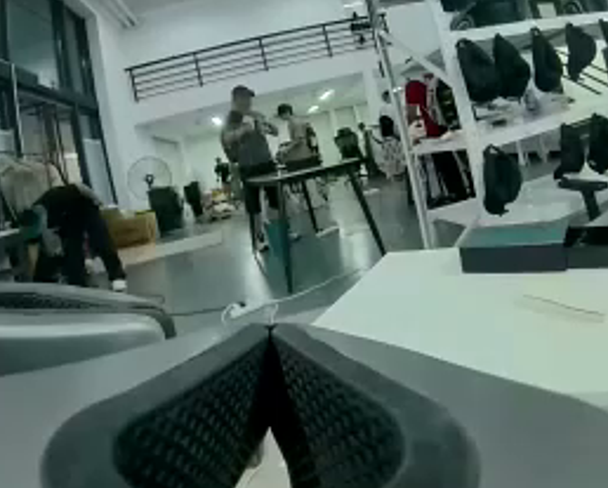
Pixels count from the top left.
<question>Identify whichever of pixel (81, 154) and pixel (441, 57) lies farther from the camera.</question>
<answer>Pixel (81, 154).</answer>
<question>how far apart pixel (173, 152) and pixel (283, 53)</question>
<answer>About 2.82 metres.</answer>
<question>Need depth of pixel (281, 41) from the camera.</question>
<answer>About 5.82 metres.</answer>
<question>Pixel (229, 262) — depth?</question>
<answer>About 3.53 metres.</answer>
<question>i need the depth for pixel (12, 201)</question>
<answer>About 2.88 metres.</answer>
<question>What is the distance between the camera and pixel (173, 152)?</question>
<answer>About 6.28 metres.</answer>
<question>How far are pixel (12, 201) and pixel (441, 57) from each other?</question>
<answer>About 3.83 metres.</answer>
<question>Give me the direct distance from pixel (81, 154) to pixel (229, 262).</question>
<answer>About 3.60 metres.</answer>
